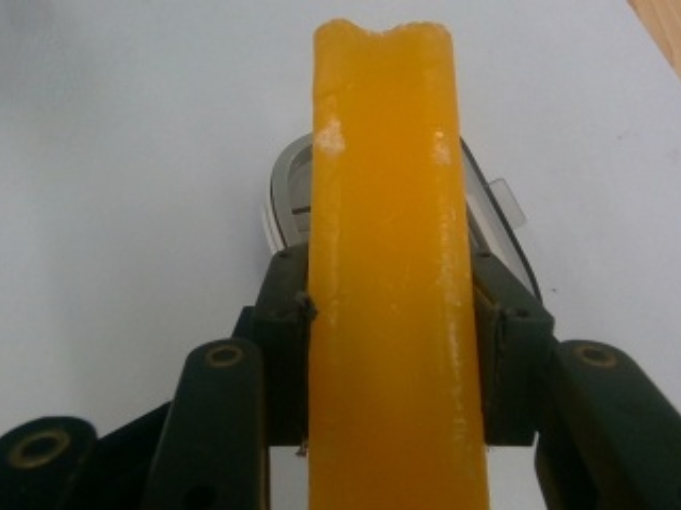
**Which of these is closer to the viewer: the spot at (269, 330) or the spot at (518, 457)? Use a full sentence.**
Between the spot at (518, 457) and the spot at (269, 330), the nearer to the camera turns out to be the spot at (269, 330).

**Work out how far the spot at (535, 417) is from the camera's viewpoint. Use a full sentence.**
The camera sees the spot at (535, 417) at a depth of 0.077 m.

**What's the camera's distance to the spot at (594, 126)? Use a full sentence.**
From where the picture was taken, the spot at (594, 126) is about 0.252 m away.

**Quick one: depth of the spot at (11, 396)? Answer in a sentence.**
The distance between the camera and the spot at (11, 396) comes out to 0.205 m.

